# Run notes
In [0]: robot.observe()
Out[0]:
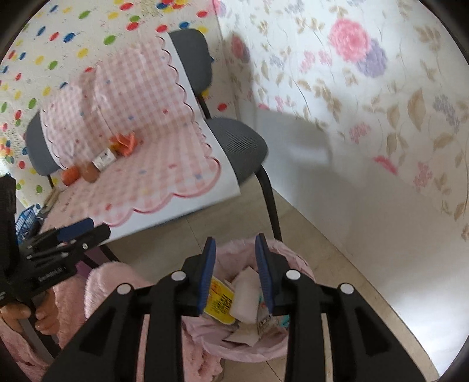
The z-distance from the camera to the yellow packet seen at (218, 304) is 35 cm.
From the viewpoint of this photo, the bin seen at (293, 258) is 34 cm away.
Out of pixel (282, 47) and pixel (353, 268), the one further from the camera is pixel (353, 268).
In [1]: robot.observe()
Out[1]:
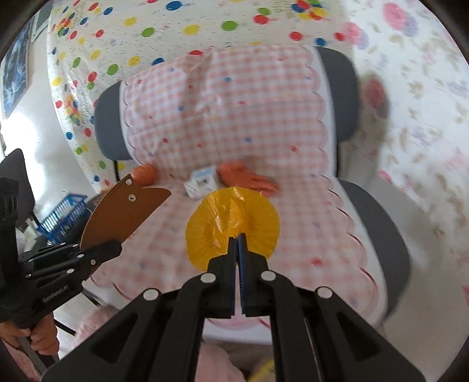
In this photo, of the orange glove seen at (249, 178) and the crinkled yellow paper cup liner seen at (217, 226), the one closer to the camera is the crinkled yellow paper cup liner.
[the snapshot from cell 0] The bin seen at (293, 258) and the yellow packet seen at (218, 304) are 19 cm apart.
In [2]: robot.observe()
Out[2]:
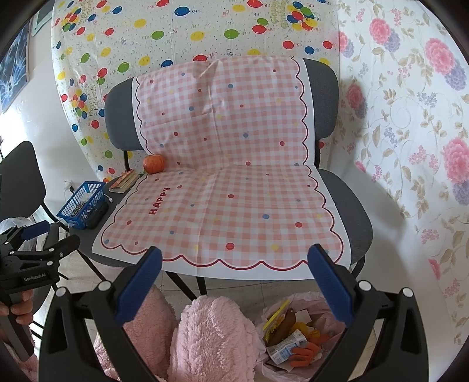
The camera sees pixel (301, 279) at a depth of 29 cm.
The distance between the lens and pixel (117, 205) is 45 cm.
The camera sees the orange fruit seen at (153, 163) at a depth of 56 cm.
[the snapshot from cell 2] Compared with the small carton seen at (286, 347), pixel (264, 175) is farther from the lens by 18 cm.
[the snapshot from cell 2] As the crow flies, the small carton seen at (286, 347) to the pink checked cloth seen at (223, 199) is 42 cm.
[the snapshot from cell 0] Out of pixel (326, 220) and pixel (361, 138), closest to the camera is pixel (361, 138).
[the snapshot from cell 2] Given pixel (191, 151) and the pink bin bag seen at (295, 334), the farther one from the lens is pixel (191, 151).
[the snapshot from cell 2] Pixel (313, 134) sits 50 cm from the camera.
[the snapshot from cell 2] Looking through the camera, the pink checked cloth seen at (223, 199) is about 42 cm away.
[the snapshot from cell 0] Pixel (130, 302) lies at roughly 6 cm from the camera.
